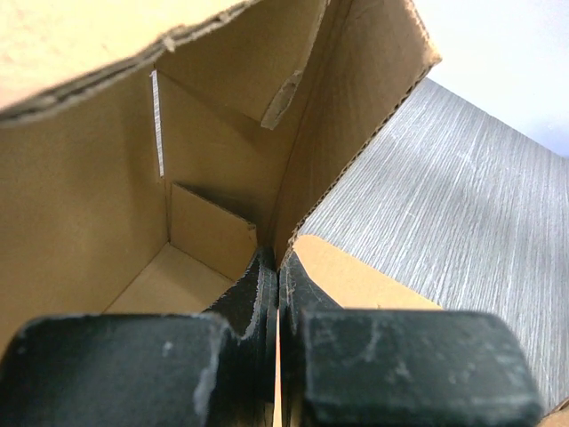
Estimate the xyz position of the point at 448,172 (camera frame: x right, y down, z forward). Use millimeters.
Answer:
(164, -43, 348)

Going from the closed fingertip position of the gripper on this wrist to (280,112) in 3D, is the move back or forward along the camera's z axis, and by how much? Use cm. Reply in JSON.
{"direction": "back", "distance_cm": 2.5}

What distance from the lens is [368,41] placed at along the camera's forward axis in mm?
84

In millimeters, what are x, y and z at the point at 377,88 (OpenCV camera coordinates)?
(20, -28, 76)

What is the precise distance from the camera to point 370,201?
0.29 metres

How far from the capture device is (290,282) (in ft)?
0.34

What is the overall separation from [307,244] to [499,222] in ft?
0.65

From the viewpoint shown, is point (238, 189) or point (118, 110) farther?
point (238, 189)

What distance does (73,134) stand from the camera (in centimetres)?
11.2

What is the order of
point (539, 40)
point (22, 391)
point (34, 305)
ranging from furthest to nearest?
point (539, 40) → point (34, 305) → point (22, 391)

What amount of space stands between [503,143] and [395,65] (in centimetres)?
42.0

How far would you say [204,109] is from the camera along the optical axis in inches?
5.32

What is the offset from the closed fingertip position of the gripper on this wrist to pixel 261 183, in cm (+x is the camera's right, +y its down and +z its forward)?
(-0.7, -3.2, 0.3)

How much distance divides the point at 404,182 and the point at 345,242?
10.2cm

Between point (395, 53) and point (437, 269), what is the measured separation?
0.752ft

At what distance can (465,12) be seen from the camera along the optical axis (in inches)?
17.44

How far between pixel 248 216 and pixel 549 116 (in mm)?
488

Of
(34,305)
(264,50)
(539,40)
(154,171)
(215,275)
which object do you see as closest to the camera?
(264,50)

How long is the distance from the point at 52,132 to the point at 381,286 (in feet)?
0.65

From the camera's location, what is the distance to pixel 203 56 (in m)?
0.12

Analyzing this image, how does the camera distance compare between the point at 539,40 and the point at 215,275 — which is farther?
the point at 539,40

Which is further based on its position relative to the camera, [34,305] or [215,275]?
[215,275]

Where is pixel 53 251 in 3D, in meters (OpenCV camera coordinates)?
(-0.085, 0.013, 0.127)

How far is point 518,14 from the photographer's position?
417 mm

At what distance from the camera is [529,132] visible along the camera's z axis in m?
0.46

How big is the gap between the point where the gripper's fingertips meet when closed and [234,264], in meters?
0.06

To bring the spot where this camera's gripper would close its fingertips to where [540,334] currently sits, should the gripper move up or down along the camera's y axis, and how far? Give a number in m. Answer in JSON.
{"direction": "down", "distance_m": 0.070}
